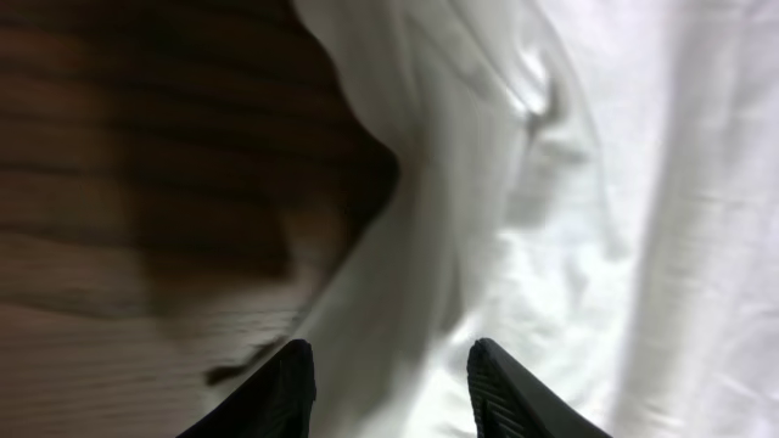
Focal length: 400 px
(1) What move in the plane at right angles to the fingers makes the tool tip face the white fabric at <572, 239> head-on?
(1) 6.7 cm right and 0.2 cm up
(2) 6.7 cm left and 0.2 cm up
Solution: (1)
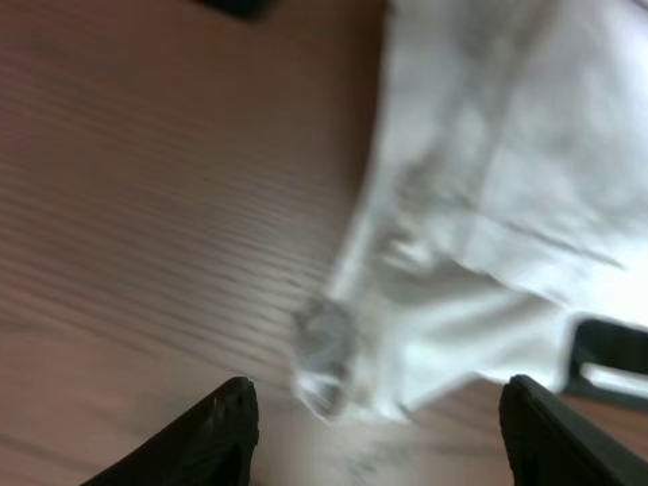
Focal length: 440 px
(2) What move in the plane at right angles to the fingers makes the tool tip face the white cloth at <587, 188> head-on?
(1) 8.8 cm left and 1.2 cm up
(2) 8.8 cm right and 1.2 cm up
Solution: (2)
